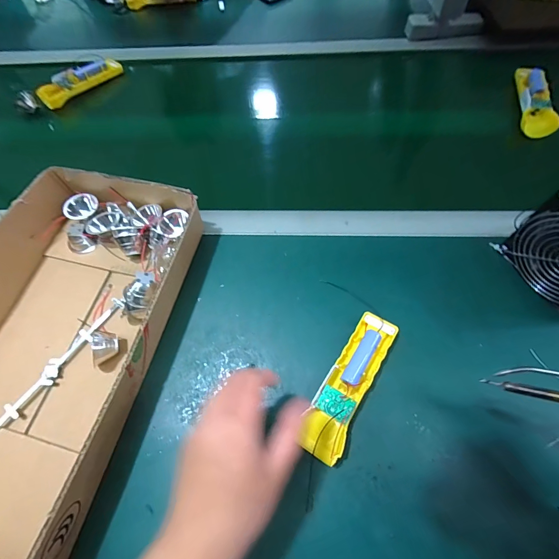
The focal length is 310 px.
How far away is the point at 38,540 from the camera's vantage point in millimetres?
249

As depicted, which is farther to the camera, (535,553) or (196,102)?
(196,102)

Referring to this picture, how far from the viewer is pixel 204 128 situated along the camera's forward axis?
3.786 ft

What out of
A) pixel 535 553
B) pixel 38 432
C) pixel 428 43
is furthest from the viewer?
pixel 428 43

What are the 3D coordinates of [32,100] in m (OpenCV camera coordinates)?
(-0.461, -0.334, 0.599)

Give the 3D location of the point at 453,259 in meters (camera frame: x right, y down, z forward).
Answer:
(0.231, -0.026, 0.405)

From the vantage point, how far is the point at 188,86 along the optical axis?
102.1 centimetres

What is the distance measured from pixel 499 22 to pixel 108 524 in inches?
38.39

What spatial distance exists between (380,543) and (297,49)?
82.0cm

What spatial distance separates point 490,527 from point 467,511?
20 mm

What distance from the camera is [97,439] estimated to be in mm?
292

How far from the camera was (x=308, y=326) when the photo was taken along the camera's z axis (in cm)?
39.0

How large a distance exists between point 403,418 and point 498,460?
0.319 feet

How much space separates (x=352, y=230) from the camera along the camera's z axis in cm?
43.7

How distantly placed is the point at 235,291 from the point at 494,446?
1.109 feet

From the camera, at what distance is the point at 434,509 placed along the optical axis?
0.290m

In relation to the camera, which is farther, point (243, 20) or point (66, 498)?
point (243, 20)

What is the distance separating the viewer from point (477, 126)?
0.708 m

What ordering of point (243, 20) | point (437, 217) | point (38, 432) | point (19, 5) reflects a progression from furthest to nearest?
point (19, 5) → point (243, 20) → point (437, 217) → point (38, 432)

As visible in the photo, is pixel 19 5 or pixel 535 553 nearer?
pixel 535 553

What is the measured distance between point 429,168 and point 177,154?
86.7 cm

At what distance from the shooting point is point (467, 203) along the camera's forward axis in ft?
2.614

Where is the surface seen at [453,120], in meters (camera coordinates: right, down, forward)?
(0.436, -0.398, 0.767)
